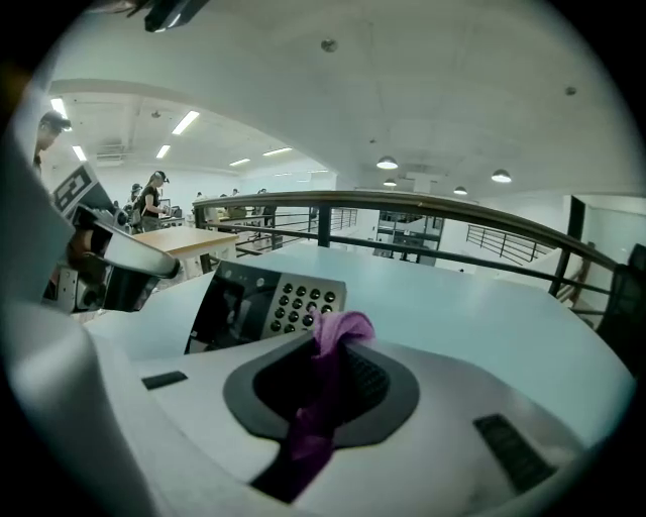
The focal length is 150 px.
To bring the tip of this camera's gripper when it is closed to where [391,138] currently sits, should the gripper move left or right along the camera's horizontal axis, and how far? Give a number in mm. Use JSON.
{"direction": "right", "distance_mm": 1719}

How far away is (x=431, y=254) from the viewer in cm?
60.8

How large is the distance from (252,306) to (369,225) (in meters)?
7.01

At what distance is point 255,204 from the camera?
0.93 metres

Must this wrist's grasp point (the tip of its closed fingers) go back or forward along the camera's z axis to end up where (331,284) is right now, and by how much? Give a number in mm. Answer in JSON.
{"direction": "forward", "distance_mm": 26}

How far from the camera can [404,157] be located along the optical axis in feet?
12.86

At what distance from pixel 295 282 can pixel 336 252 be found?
493 mm

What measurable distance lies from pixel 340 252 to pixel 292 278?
497mm

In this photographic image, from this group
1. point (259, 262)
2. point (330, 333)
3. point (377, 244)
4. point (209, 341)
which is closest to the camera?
point (330, 333)

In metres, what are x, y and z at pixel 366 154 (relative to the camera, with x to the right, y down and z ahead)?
(1.300, -3.094, 4.123)

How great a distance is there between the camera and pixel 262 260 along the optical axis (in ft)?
1.63

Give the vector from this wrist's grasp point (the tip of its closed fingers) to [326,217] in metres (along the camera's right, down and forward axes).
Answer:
(0.017, -0.244, 0.650)

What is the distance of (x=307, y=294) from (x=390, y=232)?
7.38 metres

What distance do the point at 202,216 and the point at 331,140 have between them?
3.20m

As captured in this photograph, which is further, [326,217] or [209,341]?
[326,217]

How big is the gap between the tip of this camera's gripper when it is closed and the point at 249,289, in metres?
0.08

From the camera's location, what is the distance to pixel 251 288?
0.14 metres

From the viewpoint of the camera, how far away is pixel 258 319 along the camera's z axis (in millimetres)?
126

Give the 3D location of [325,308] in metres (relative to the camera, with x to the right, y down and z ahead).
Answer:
(0.001, 0.045, 0.127)

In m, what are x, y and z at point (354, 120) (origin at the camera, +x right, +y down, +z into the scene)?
(0.660, -2.955, 2.674)

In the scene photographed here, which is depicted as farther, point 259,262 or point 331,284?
point 259,262

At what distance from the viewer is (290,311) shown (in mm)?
127

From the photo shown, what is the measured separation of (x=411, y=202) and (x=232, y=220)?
83.08 inches

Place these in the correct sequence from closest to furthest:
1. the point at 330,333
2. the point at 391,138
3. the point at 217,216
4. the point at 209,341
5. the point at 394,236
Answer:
the point at 330,333, the point at 209,341, the point at 217,216, the point at 391,138, the point at 394,236

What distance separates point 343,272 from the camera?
44.5cm

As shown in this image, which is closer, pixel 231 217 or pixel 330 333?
pixel 330 333

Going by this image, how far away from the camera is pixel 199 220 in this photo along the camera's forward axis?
132.8 centimetres
